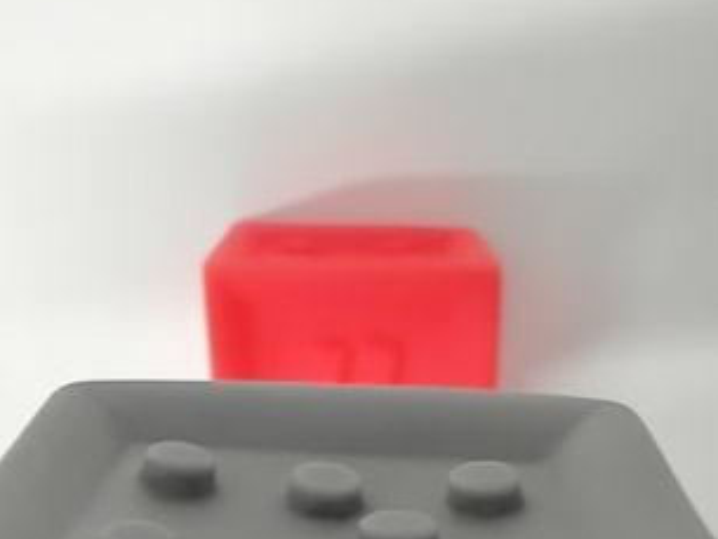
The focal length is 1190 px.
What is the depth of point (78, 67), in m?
0.254
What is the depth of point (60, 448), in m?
0.096
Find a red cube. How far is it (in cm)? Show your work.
Pixel: (354, 304)
Opposite edges: (207, 299), (498, 308)
Size in the image = √((498 − 207)² + (308 − 299)²) = 291 px
Real size ≈ 5.4 cm
Distance from the camera = focal length × real size / size in the image = 1190 × 5.4 / 291 = 22.1 cm
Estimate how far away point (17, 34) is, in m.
0.252
